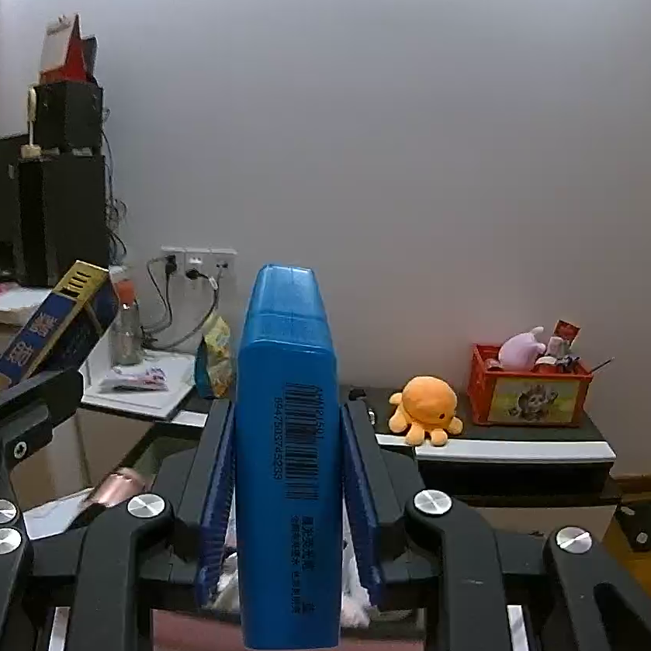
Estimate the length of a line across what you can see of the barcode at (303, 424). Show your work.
Real size ≈ 2.7 cm
Endpoints: (303, 384), (303, 499)
Size in pixels = 499 − 384 = 115 px
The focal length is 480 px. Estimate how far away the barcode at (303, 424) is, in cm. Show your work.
Distance = focal length × real size ÷ size in pixels = 480 × 2.7 ÷ 115 = 11.3 cm
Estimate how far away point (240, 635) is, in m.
0.253
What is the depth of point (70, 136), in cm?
117.3
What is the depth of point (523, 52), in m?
1.110
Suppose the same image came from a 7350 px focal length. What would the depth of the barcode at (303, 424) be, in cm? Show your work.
Distance = focal length × real size ÷ size in pixels = 7350 × 2.7 ÷ 115 = 172.6 cm
